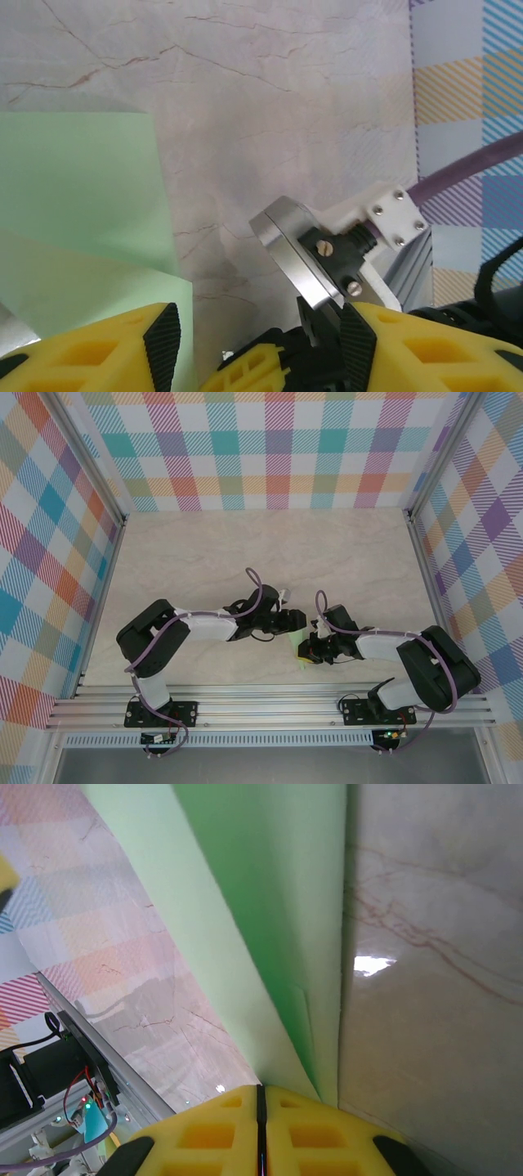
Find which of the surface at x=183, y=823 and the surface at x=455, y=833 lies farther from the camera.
surface at x=183, y=823
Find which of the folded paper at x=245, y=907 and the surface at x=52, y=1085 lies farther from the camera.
surface at x=52, y=1085
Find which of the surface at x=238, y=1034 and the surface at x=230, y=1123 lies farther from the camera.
surface at x=238, y=1034
